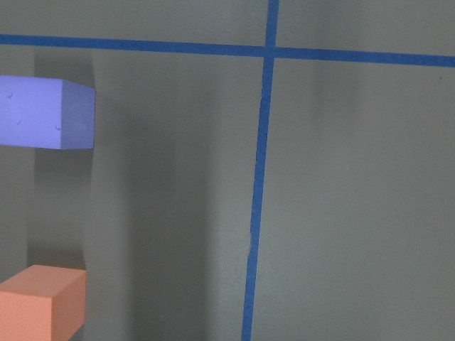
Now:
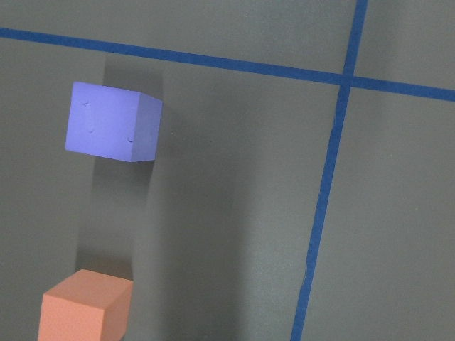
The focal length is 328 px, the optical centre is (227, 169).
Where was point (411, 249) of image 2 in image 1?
[348, 208]
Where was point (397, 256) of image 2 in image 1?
[335, 216]
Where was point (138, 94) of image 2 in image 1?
[60, 81]
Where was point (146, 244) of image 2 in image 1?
[94, 232]
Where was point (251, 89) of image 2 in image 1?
[179, 69]
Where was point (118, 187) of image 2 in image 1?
[61, 179]
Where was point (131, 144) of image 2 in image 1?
[60, 132]
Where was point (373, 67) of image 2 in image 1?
[293, 37]
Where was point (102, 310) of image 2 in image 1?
[49, 299]
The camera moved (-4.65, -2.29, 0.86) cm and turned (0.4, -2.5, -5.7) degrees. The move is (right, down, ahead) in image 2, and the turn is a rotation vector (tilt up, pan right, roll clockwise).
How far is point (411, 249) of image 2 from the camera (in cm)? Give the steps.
In image 1: (348, 208)
Lens distortion: small
With the camera's turn undone = (348, 208) rotated by (-0.4, 2.5, 5.7) degrees = (360, 224)
Shift in x = 360 - 411 = -51 px
Pixels from centre = 360 - 227 = 133 px
Depth = (focal length * move right - pixels from centre * move ahead) / shift = (328 * (-4.65) - 133 * 0.86) / (-51) = (-1525.2 - 114.38) / (-51) = -1639.58 / (-51) = 32.1 cm
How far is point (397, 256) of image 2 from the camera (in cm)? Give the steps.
In image 1: (335, 216)
Lens distortion: small
With the camera's turn undone = (335, 216) rotated by (-0.4, 2.5, 5.7) degrees = (346, 230)
Shift in x = 346 - 397 = -51 px
Pixels from centre = 346 - 227 = 119 px
Depth = (focal length * move right - pixels from centre * move ahead) / shift = (328 * (-4.65) - 119 * 0.86) / (-51) = (-1525.2 - 102.34) / (-51) = -1627.54 / (-51) = 31.9 cm
